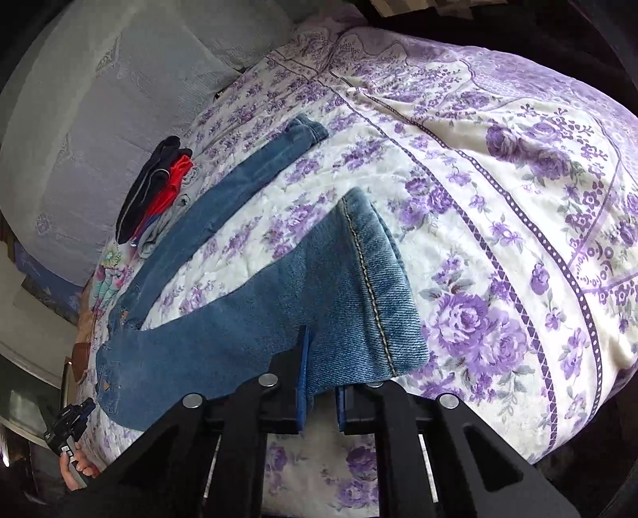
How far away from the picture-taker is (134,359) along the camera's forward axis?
0.241 metres

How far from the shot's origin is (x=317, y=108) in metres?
0.351

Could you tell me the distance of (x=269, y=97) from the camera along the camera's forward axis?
1.740 ft

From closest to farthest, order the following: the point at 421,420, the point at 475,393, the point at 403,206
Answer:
1. the point at 421,420
2. the point at 475,393
3. the point at 403,206

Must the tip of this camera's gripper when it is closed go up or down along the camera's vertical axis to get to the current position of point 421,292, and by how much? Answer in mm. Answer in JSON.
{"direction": "up", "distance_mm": 26}

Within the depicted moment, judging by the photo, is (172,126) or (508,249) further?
(172,126)

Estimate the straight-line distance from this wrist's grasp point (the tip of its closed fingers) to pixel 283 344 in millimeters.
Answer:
31

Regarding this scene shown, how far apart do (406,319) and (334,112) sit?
1.089ft

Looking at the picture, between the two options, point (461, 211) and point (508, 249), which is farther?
point (461, 211)

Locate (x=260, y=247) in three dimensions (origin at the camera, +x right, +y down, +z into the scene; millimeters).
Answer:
(-58, -24, 232)

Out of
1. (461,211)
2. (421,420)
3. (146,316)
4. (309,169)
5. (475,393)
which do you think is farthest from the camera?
(146,316)

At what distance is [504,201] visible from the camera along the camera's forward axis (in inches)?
4.44

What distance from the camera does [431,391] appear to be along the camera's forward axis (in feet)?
0.312

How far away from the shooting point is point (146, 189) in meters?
0.427

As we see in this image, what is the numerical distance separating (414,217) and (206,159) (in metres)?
0.664

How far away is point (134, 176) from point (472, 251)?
1.149 meters

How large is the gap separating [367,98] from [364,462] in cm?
38.4

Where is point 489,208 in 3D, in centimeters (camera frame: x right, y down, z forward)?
(10.0, -3.7, 11.7)

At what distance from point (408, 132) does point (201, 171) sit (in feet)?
1.854

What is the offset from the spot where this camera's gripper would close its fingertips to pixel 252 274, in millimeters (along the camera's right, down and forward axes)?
(-64, -34, 90)

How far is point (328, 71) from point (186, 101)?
1.652 ft

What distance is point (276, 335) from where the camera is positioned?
6.10 inches

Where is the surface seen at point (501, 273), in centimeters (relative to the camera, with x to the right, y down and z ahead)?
(9.0, 0.1, 9.8)

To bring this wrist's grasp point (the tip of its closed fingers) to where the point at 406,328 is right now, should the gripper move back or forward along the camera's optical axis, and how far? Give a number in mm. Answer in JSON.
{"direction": "back", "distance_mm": 37}

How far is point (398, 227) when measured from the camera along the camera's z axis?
0.149 meters

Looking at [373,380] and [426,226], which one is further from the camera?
[426,226]

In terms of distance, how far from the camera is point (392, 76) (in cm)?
28.2
